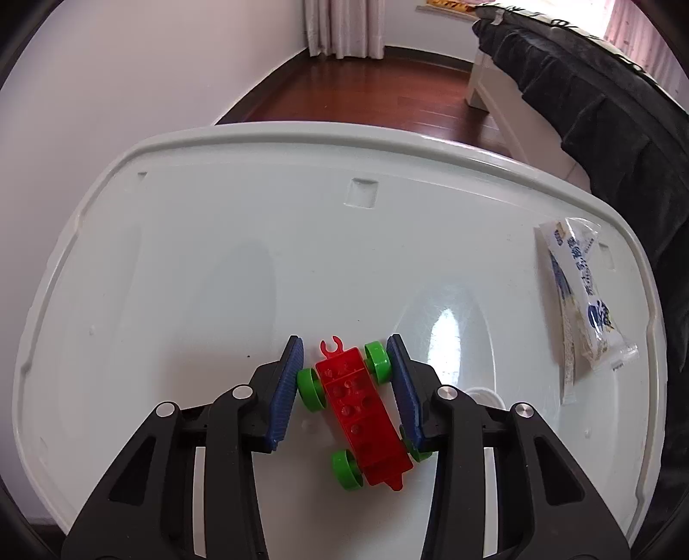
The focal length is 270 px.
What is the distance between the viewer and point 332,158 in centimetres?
19.2

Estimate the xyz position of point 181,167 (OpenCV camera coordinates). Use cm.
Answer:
(-15.5, -10.7, 19.8)

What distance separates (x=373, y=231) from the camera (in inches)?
6.31

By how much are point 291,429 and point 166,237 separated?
158mm

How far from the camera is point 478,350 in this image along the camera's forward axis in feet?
0.42

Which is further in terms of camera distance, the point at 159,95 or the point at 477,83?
the point at 477,83

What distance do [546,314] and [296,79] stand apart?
59.84 inches

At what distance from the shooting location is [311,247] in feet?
0.51

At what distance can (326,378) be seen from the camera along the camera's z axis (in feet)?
0.34

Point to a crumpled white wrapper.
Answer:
(581, 310)

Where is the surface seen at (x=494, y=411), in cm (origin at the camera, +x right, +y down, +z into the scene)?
(5.0, 4.4, 7.2)

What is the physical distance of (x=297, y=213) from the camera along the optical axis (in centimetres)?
16.7

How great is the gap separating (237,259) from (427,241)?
11.7 cm

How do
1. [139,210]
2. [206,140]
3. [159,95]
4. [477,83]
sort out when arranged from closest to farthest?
[139,210], [206,140], [159,95], [477,83]

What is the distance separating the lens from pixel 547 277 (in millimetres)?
145

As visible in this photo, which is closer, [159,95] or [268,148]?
[268,148]

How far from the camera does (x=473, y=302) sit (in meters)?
0.14

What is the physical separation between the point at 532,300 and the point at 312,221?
151 mm

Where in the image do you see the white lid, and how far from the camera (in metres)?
(215,241), 0.159 metres
